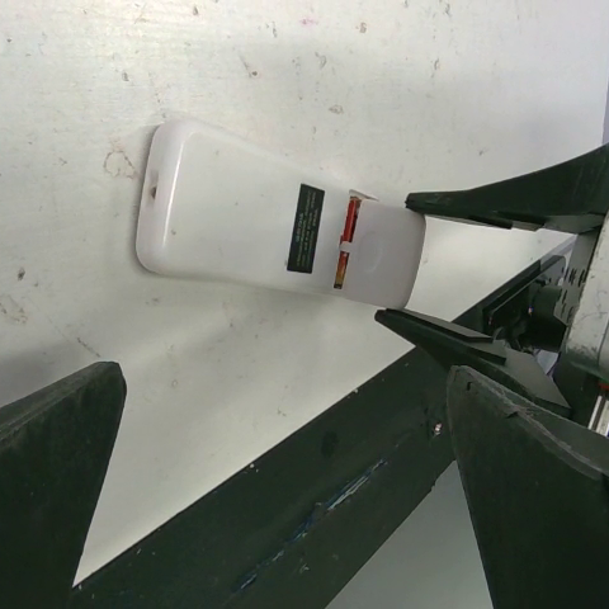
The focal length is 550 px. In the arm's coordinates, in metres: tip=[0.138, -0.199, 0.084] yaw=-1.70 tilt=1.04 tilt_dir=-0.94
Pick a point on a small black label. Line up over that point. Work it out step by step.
Small black label: at (311, 196)
Spot straight below the gripper: (122, 323)
Offset right in the picture ≈ 0.083 m
Offset up in the picture ≈ 0.043 m
Picture right, in the arm's axes = (cos(yaw), sin(yaw)) = (cos(-1.70), sin(-1.70)) = (-0.129, -0.992)
Picture up, in the arm's axes = (-sin(yaw), cos(yaw)) = (0.992, -0.129)
Move = offset right × picture right + offset up × picture up = 0.083 × (-0.129, -0.992) + 0.043 × (0.992, -0.129) = (0.032, -0.088) m
Target = tip + move = (0.138, -0.199) + (0.032, -0.088) = (0.170, -0.287) m
Distance to move = √(0.032² + (-0.088)²) = 0.094 m
Lined up already (within 0.02 m)? 0.094 ≥ 0.02, so no
